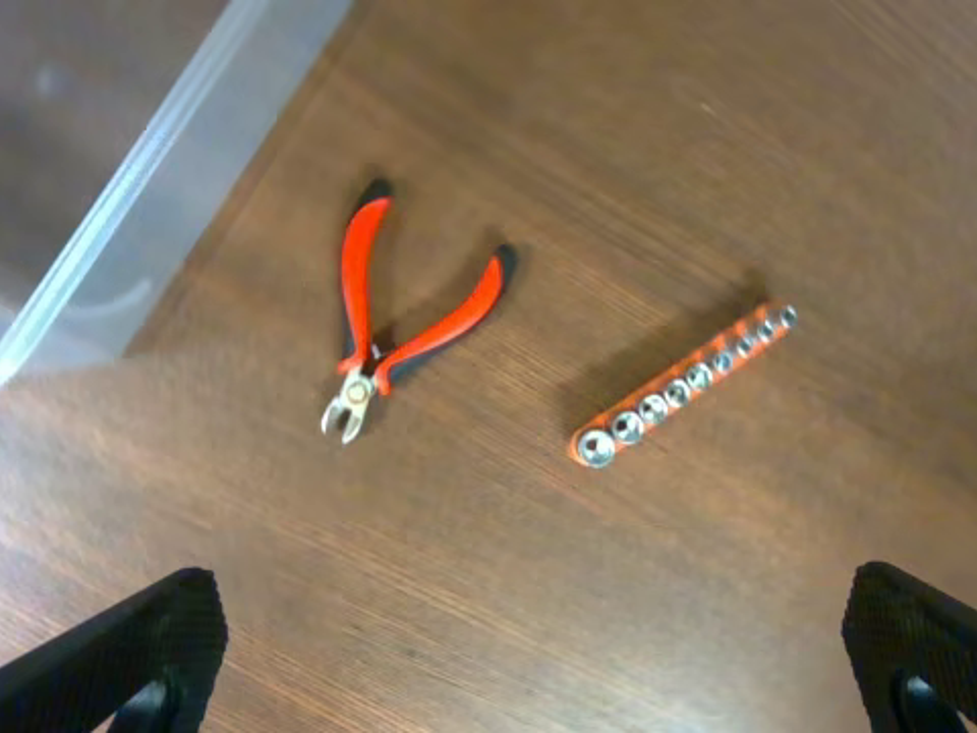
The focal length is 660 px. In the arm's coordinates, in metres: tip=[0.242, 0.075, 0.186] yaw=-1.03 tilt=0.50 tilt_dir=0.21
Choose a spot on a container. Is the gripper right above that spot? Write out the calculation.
Container: at (82, 110)
Going straight down, the gripper lands at: (458, 451)
Error right in the image: about -0.153 m
Error up in the image: about 0.139 m
Image right, in the arm's axes = (cos(yaw), sin(yaw)) = (cos(-1.03), sin(-1.03)) = (0.515, -0.857)
Image up, in the arm's axes = (-sin(yaw), cos(yaw)) = (0.857, 0.515)
Move = error right * image right + error up * image up = -0.153 * (0.515, -0.857) + 0.139 * (0.857, 0.515) = (0.040, 0.203) m
Target = tip + move = (0.242, 0.075) + (0.040, 0.203) = (0.282, 0.278) m
Distance to move = sqrt(0.040^2 + 0.203^2) = 0.207 m
Lined up (within 0.02 m)? 0.207 >= 0.02, so no
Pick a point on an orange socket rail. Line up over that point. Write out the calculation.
Orange socket rail: at (644, 410)
Going straight down, the gripper lands at: (458, 451)
Error right in the image: about 0.080 m
Error up in the image: about 0.019 m
Image right, in the arm's axes = (cos(yaw), sin(yaw)) = (cos(-1.03), sin(-1.03)) = (0.515, -0.857)
Image up, in the arm's axes = (-sin(yaw), cos(yaw)) = (0.857, 0.515)
Move = error right * image right + error up * image up = 0.080 * (0.515, -0.857) + 0.019 * (0.857, 0.515) = (0.057, -0.059) m
Target = tip + move = (0.242, 0.075) + (0.057, -0.059) = (0.299, 0.016) m
Distance to move = sqrt(0.057^2 + (-0.059)^2) = 0.082 m
Lined up before moving (within 0.02 m)? 0.082 >= 0.02, so no
